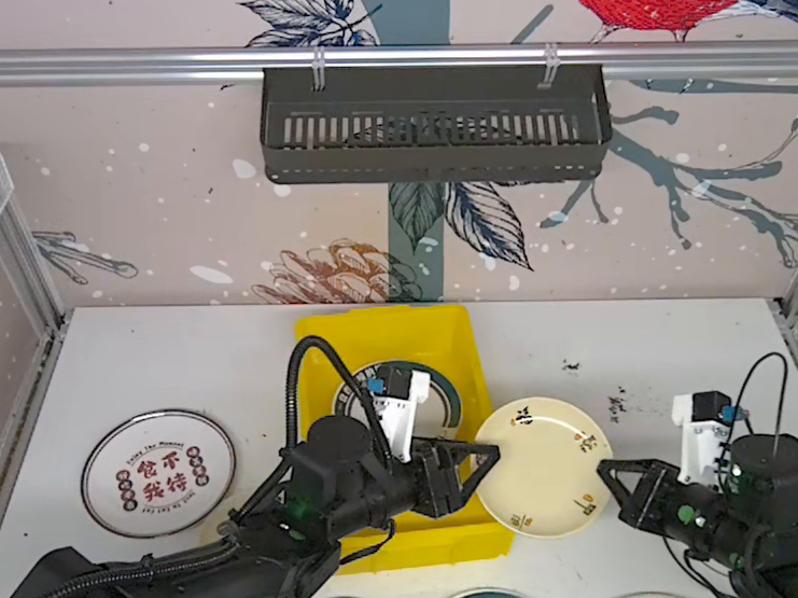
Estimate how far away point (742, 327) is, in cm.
123.1
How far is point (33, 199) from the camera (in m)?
1.13
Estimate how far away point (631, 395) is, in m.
1.14
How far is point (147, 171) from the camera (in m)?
1.11
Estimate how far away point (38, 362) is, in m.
1.26
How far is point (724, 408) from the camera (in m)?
0.75
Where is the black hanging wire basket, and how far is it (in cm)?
(354, 123), 97.6 cm
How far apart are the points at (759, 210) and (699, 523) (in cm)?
65.9
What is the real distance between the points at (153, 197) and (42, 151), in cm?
15.7
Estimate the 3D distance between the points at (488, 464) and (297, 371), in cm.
24.3
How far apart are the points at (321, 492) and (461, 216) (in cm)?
64.3
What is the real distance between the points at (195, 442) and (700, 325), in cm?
78.7
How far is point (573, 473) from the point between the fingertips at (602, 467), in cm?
3.1
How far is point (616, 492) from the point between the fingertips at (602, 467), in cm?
4.3
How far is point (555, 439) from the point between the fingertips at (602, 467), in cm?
5.7
